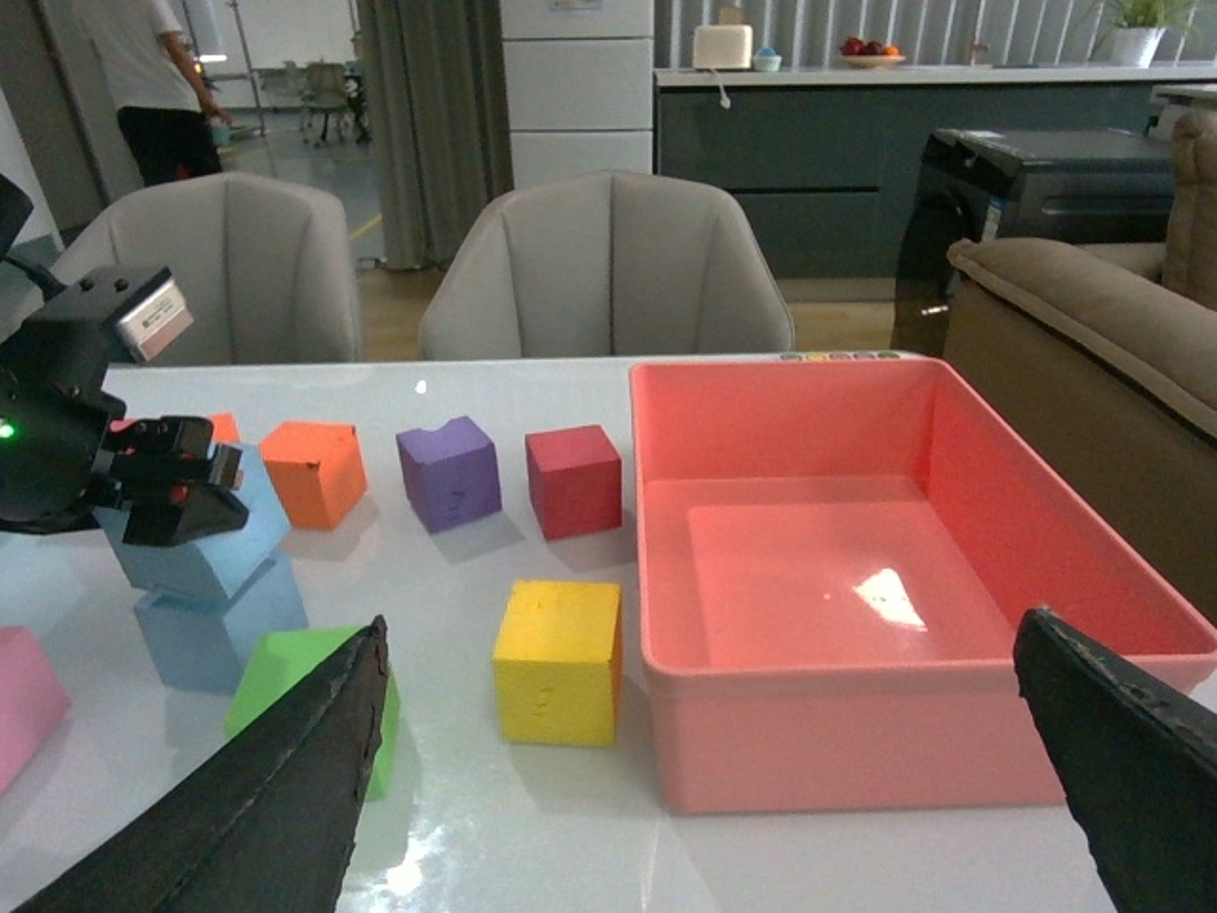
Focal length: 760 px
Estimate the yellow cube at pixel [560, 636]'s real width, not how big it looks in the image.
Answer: 6 centimeters
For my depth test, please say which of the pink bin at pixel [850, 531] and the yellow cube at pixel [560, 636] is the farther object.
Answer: The pink bin
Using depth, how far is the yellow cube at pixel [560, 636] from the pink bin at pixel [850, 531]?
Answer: 27 centimeters
